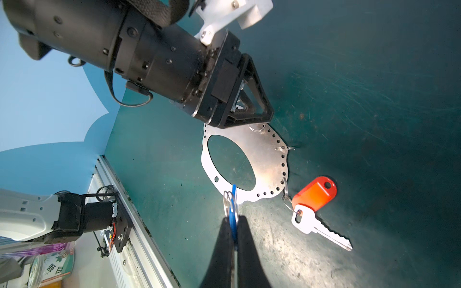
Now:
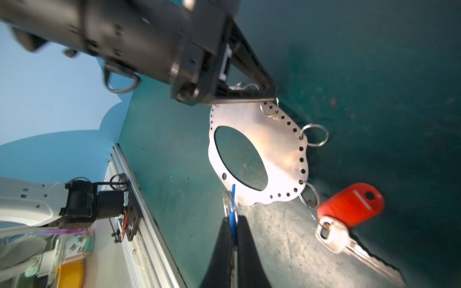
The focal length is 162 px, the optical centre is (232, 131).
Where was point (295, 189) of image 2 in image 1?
[277, 188]
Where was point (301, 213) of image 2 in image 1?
[280, 204]
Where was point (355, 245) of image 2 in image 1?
[320, 224]
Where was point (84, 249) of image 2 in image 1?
[63, 269]
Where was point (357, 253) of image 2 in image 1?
[321, 231]
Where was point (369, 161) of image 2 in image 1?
[327, 160]
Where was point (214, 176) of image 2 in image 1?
[207, 180]
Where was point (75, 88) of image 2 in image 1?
[61, 100]
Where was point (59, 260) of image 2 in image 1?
[35, 283]
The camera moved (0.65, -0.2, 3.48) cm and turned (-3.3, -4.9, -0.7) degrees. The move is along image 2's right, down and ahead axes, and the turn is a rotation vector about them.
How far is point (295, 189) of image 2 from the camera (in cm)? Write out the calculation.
In image 1: (277, 188)
Lens distortion: small
With the camera's turn undone = (277, 188) rotated by (3.3, 4.9, 0.7) degrees = (291, 180)
Disparity in y = 180 - 189 = -9 px, too small to triangulate
Depth by eye ~ 15.8 cm
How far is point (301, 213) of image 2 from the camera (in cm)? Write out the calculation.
In image 1: (280, 204)
Lens distortion: small, but non-square pixels can throw off triangulation
Depth by eye ~ 15.1 cm
